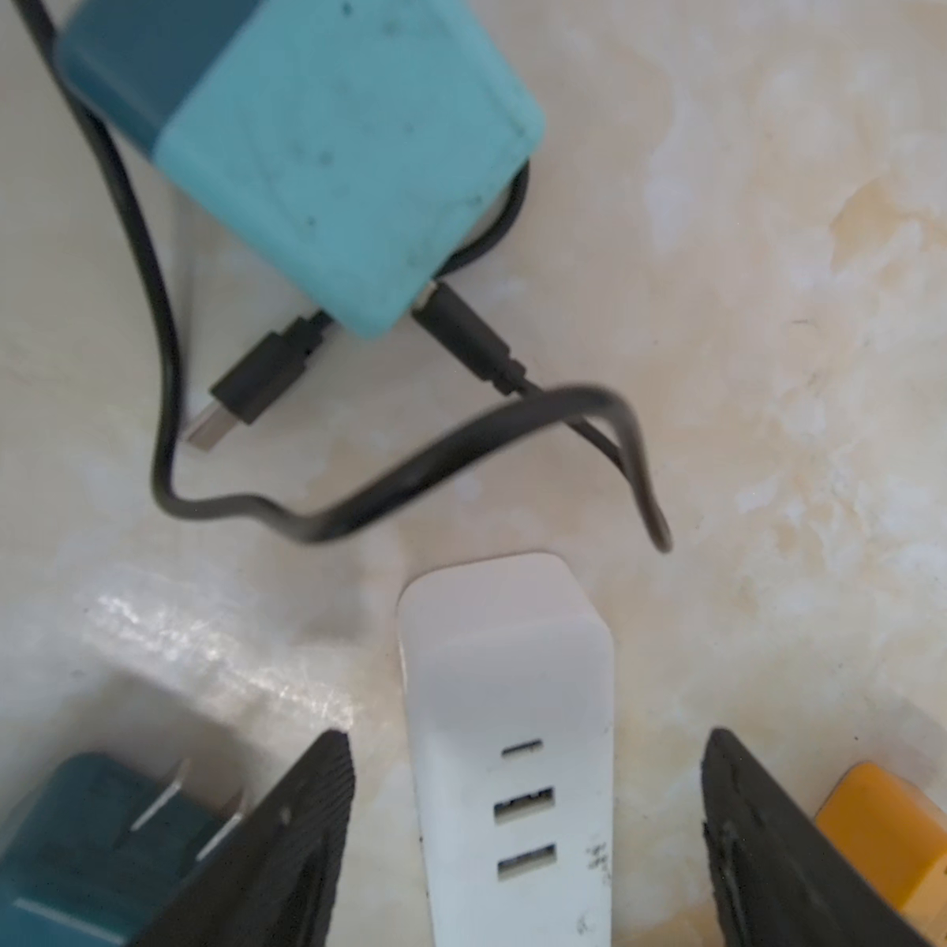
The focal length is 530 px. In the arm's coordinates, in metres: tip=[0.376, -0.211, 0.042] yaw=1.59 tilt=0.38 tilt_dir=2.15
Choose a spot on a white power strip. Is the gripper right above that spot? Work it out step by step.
White power strip: at (507, 653)
Going straight down, the gripper lands at: (519, 736)
Gap right in the image ≈ -0.002 m
Gap up in the image ≈ 0.017 m
Image right, in the arm's axes = (cos(yaw), sin(yaw)) = (cos(1.59), sin(1.59)) = (-0.019, 1.000)
Image up, in the arm's axes = (-sin(yaw), cos(yaw)) = (-1.000, -0.019)
Move = gap right × image right + gap up × image up = -0.002 × (-0.019, 1.000) + 0.017 × (-1.000, -0.019) = (-0.017, -0.002) m
New position = tip + move = (0.376, -0.211) + (-0.017, -0.002) = (0.359, -0.213) m
Distance to move = √((-0.017)² + (-0.002)²) = 0.017 m
Lined up (within 0.02 m)? 0.017 < 0.02, so yes
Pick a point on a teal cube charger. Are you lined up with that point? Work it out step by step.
Teal cube charger: at (344, 123)
Going straight down, the gripper lands at: (519, 736)
Gap right in the image ≈ -0.023 m
Gap up in the image ≈ 0.094 m
Image right, in the arm's axes = (cos(yaw), sin(yaw)) = (cos(1.59), sin(1.59)) = (-0.019, 1.000)
Image up, in the arm's axes = (-sin(yaw), cos(yaw)) = (-1.000, -0.019)
Move = gap right × image right + gap up × image up = -0.023 × (-0.019, 1.000) + 0.094 × (-1.000, -0.019) = (-0.094, -0.025) m
New position = tip + move = (0.376, -0.211) + (-0.094, -0.025) = (0.282, -0.236) m
Distance to move = √((-0.094)² + (-0.025)²) = 0.097 m
Lined up (within 0.02 m)? 0.097 ≥ 0.02, so no
